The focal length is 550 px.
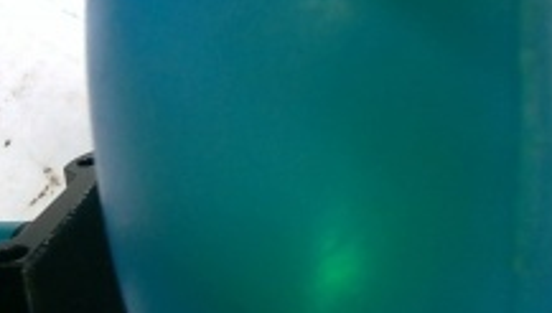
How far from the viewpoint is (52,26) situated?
0.226 meters

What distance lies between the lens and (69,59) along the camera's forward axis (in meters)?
0.221

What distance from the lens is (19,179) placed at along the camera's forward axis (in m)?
0.204

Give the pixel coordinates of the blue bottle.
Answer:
[433,146]

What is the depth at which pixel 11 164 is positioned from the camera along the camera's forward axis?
0.207 metres

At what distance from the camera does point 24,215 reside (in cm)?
20.0

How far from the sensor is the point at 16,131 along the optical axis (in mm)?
211
